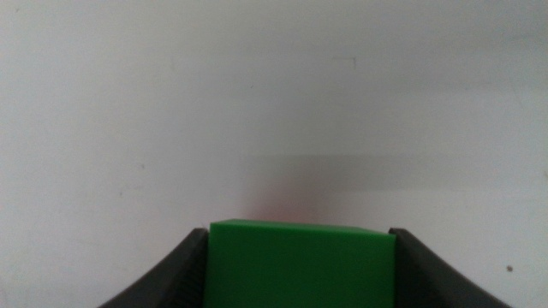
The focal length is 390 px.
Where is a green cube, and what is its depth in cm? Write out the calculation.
Pixel: (282, 264)
Endpoints: (207, 263), (394, 263)
Apparent span = 394 - 207 = 187 px
Physical span ≈ 5.1 cm
Depth = focal length * physical span / apparent span = 390 * 5.1 / 187 = 10.6 cm
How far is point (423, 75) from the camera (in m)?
0.247
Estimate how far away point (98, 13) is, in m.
0.249
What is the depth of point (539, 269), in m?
0.225
